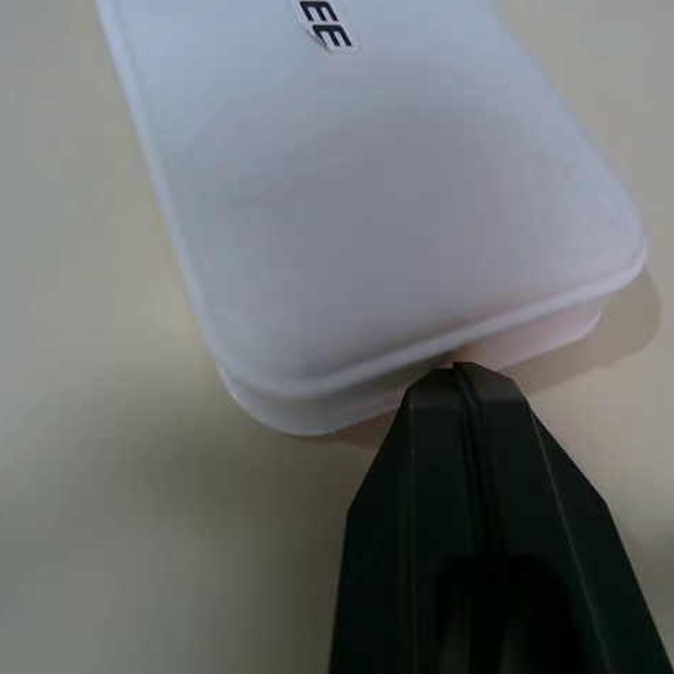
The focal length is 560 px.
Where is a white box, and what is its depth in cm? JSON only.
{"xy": [378, 181], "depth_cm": 9.5}
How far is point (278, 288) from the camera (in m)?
0.084
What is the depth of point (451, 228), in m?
0.092
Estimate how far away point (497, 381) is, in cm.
7.3
